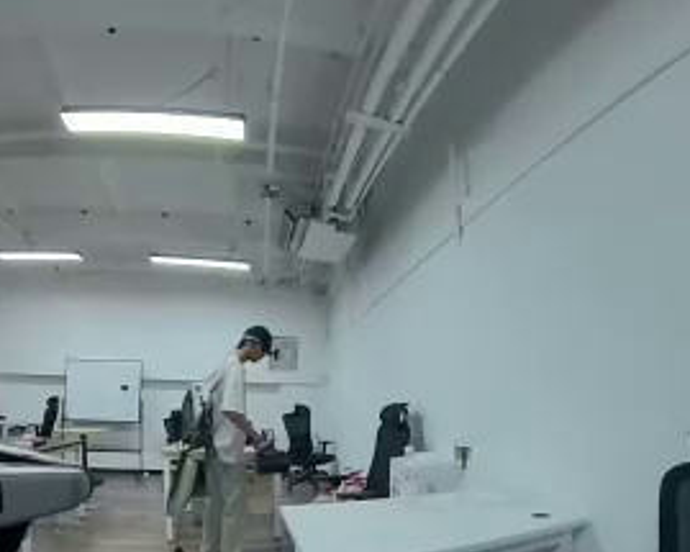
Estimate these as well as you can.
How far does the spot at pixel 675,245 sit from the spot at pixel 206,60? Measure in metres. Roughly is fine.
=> About 3.1 meters
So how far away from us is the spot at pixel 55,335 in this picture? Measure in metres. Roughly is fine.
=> About 5.1 meters
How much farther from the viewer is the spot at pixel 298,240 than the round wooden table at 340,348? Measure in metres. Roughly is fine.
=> No round wooden table in view
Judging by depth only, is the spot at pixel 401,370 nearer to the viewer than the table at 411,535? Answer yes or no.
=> No
